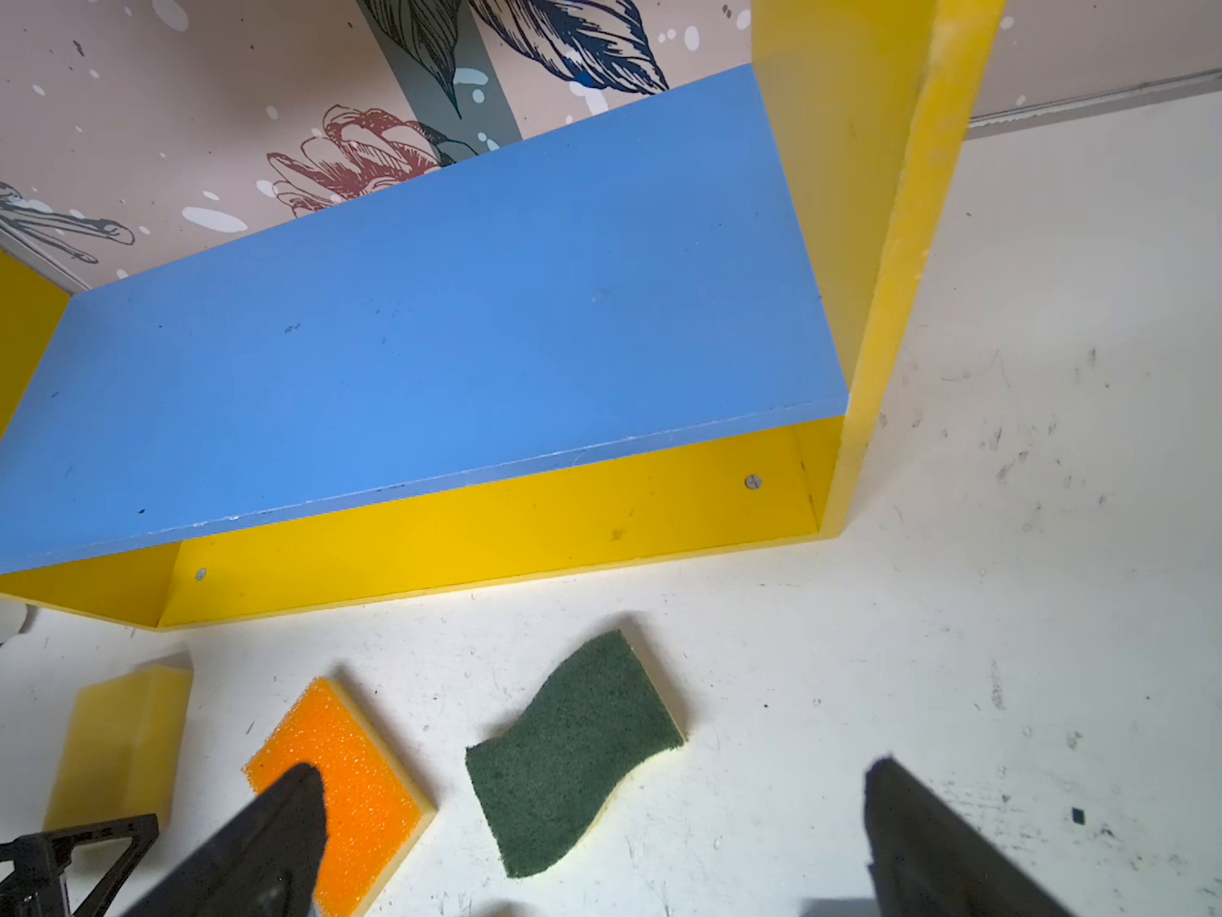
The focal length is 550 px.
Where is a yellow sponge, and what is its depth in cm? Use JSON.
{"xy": [378, 805], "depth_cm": 31.1}
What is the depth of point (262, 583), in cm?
41.1
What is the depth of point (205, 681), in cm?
40.3
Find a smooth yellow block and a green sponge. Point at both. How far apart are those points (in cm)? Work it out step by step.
Smooth yellow block: at (114, 781), depth: about 35.6 cm
Green sponge: at (592, 724), depth: about 29.1 cm
Gap across the image: about 32.0 cm
Depth gap = 35.6 - 29.1 = 6.5 cm
Distance = sqrt(gap across the image^2 + depth gap^2) = sqrt(32.0^2 + 6.5^2) = 32.7 cm
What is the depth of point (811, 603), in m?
0.306
